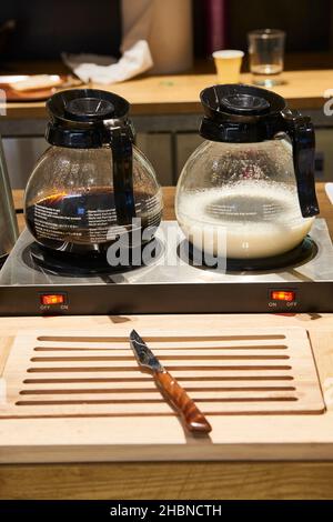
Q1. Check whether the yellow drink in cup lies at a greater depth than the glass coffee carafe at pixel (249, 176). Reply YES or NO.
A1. YES

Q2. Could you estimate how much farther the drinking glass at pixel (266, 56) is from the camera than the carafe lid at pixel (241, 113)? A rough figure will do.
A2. approx. 1.1 meters

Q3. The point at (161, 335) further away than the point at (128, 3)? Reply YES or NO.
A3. NO

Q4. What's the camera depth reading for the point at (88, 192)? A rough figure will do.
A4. approx. 1.5 meters

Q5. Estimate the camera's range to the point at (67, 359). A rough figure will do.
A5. approx. 1.4 meters

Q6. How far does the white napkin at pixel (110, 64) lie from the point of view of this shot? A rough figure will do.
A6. approx. 2.7 meters

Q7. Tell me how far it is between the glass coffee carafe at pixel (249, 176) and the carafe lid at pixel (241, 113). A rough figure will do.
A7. approx. 0.1 meters

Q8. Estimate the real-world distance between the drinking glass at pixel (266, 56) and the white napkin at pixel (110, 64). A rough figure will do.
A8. approx. 0.4 meters

